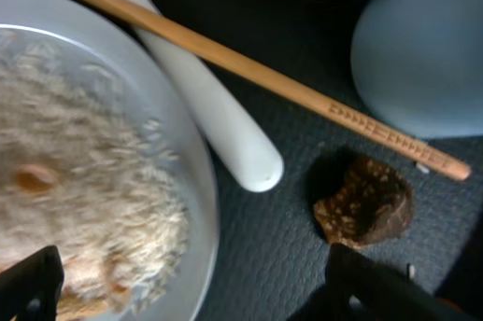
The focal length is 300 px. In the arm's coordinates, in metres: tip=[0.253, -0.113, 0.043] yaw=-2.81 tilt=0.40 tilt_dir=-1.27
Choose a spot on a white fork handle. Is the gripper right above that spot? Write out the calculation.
White fork handle: pixel (240, 143)
Spot straight below the gripper: (194, 223)
Offset right in the picture ≈ 0.020 m
Offset up in the picture ≈ 0.036 m
Picture right, in the arm's axes = (cos(yaw), sin(yaw)) = (cos(-2.81), sin(-2.81)) = (-0.946, -0.326)
Picture up, in the arm's axes = (-sin(yaw), cos(yaw)) = (0.326, -0.946)
Move = offset right · picture right + offset up · picture up = 0.020 · (-0.946, -0.326) + 0.036 · (0.326, -0.946) = (-0.007, -0.041) m
New position = tip + move = (0.253, -0.113) + (-0.007, -0.041) = (0.246, -0.154) m
Length of the move = √((-0.007)² + (-0.041)²) = 0.042 m
Lined up (within 0.02 m)? 0.042 ≥ 0.02, so no
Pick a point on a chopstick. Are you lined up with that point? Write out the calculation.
Chopstick: pixel (213, 51)
Spot straight below the gripper: (194, 223)
Offset right in the picture ≈ 0.007 m
Offset up in the picture ≈ 0.073 m
Picture right, in the arm's axes = (cos(yaw), sin(yaw)) = (cos(-2.81), sin(-2.81)) = (-0.946, -0.326)
Picture up, in the arm's axes = (-sin(yaw), cos(yaw)) = (0.326, -0.946)
Move = offset right · picture right + offset up · picture up = 0.007 · (-0.946, -0.326) + 0.073 · (0.326, -0.946) = (0.017, -0.071) m
New position = tip + move = (0.253, -0.113) + (0.017, -0.071) = (0.270, -0.184) m
Length of the move = √(0.017² + (-0.071)²) = 0.073 m
Lined up (within 0.02 m)? 0.073 ≥ 0.02, so no
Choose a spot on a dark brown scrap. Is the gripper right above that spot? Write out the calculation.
Dark brown scrap: pixel (362, 216)
Spot straight below the gripper: (194, 223)
Offset right in the picture ≈ 0.069 m
Offset up in the picture ≈ 0.006 m
Picture right, in the arm's axes = (cos(yaw), sin(yaw)) = (cos(-2.81), sin(-2.81)) = (-0.946, -0.326)
Picture up, in the arm's axes = (-sin(yaw), cos(yaw)) = (0.326, -0.946)
Move = offset right · picture right + offset up · picture up = 0.069 · (-0.946, -0.326) + 0.006 · (0.326, -0.946) = (-0.063, -0.028) m
New position = tip + move = (0.253, -0.113) + (-0.063, -0.028) = (0.190, -0.141) m
Length of the move = √((-0.063)² + (-0.028)²) = 0.069 m
Lined up (within 0.02 m)? 0.069 ≥ 0.02, so no
